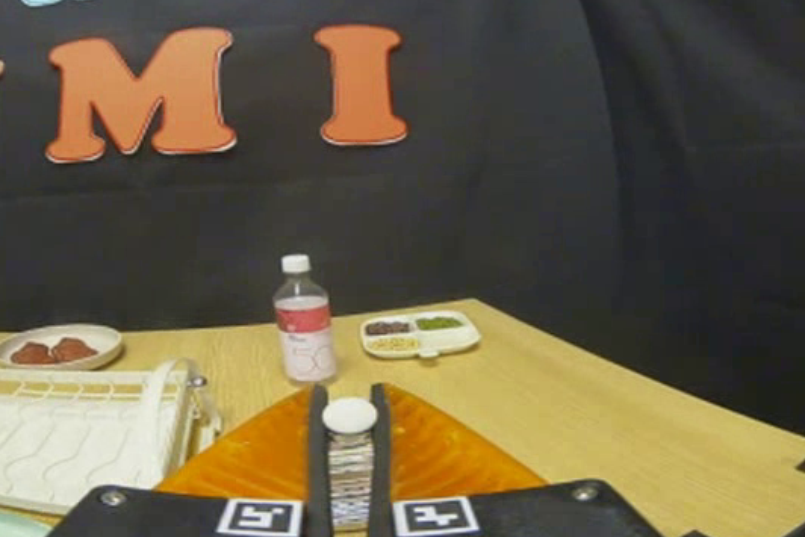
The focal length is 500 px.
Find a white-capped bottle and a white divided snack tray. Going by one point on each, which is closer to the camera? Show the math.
White-capped bottle: pixel (303, 318), depth: about 52.4 cm
White divided snack tray: pixel (424, 341), depth: about 62.8 cm
Comparison: 52.4 < 62.8
Closer to the camera: white-capped bottle
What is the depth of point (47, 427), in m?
0.412
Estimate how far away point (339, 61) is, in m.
0.824
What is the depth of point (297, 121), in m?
0.821
